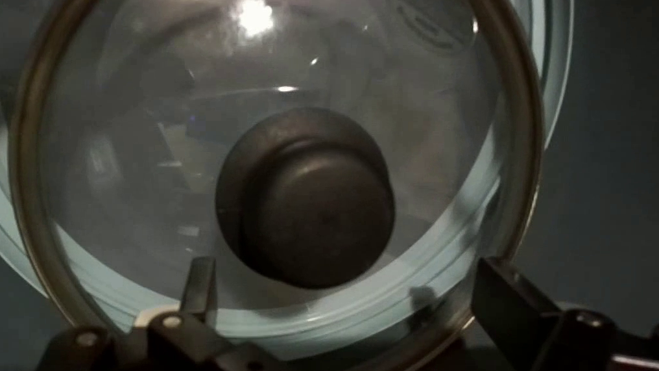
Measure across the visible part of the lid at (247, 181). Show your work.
True size: about 18.9 cm
Edges: (11, 181), (536, 181)
Size in pixels = 536 - 11 = 525 px
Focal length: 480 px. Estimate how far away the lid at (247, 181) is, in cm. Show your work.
Depth = focal length * true size / size in pixels = 480 * 18.9 / 525 = 17.3 cm
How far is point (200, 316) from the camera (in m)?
0.12
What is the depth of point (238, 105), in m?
0.17
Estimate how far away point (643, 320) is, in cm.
22.2
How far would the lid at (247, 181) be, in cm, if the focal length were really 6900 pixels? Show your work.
Depth = focal length * true size / size in pixels = 6900 * 18.9 / 525 = 248.4 cm
